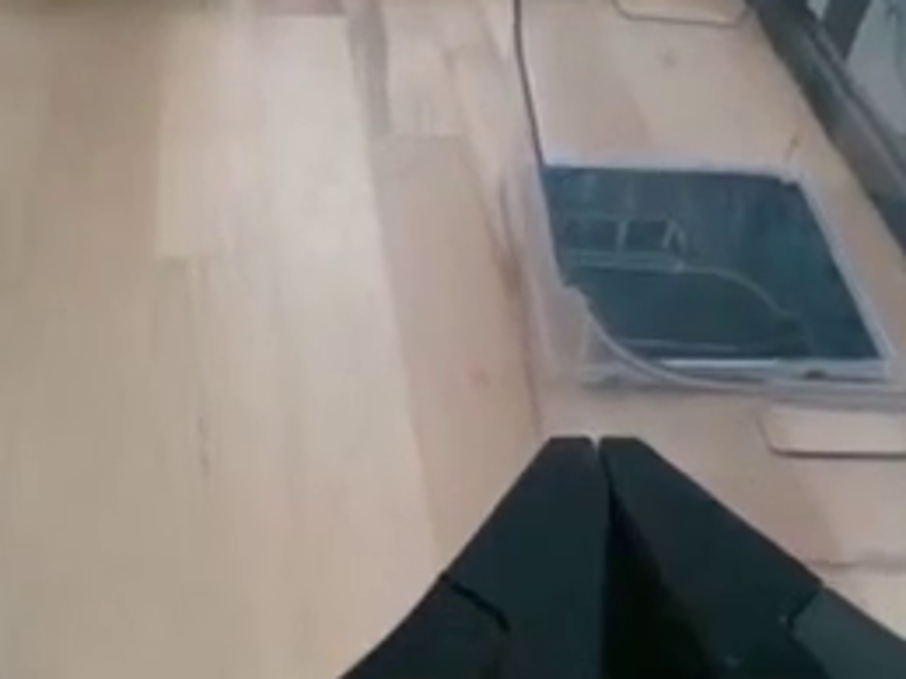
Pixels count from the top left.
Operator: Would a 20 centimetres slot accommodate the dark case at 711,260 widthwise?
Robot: Yes
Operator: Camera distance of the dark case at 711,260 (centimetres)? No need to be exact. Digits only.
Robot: 50
